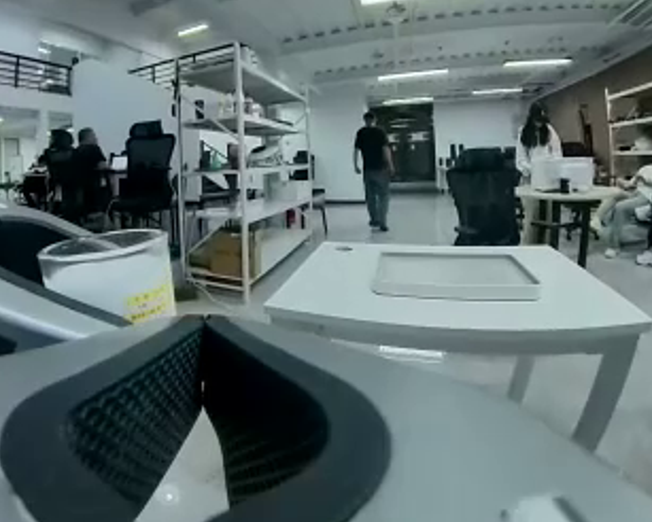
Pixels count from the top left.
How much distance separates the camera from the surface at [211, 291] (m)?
I'd say 2.117 m.
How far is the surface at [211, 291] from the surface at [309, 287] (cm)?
Estimated: 161.4 cm.
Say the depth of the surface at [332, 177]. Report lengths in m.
It's 5.266 m away.
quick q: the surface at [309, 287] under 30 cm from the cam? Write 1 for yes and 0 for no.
0
